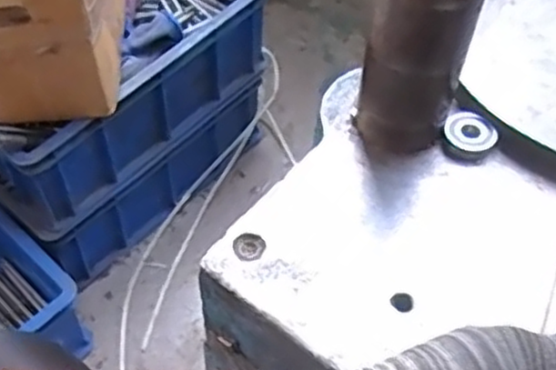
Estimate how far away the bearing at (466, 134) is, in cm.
50.8
